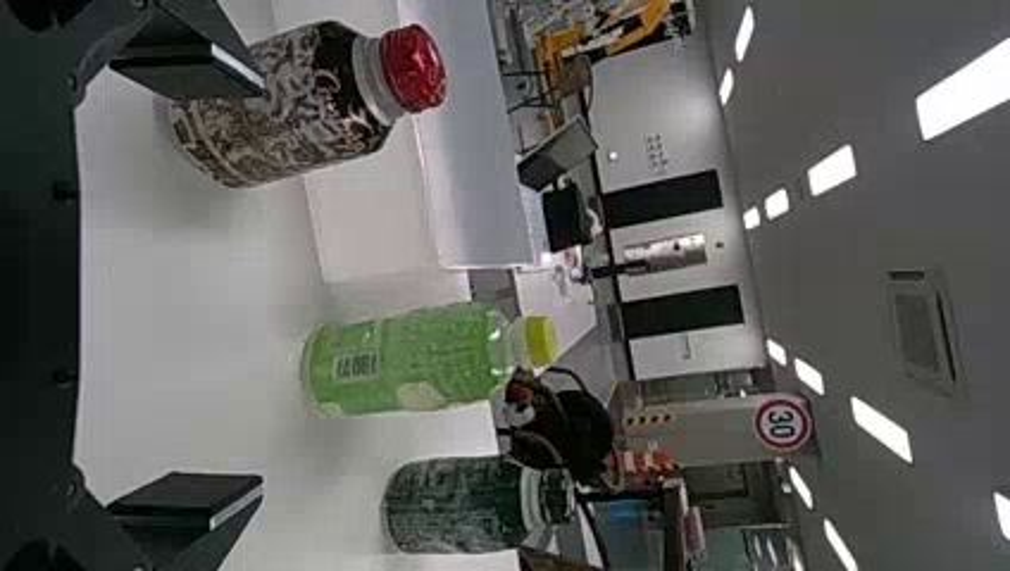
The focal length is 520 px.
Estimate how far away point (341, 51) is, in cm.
22.5
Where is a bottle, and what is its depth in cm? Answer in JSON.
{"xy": [348, 79], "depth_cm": 22.5}
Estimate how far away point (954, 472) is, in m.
3.559
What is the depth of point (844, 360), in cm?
529.5
